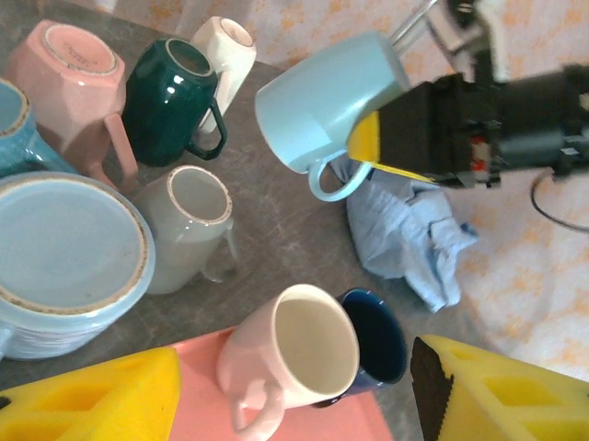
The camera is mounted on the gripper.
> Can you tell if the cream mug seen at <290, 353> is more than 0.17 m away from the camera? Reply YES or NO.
YES
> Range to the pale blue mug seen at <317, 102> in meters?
0.261 m
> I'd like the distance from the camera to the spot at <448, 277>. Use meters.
0.580 m
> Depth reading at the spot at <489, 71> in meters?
0.193 m
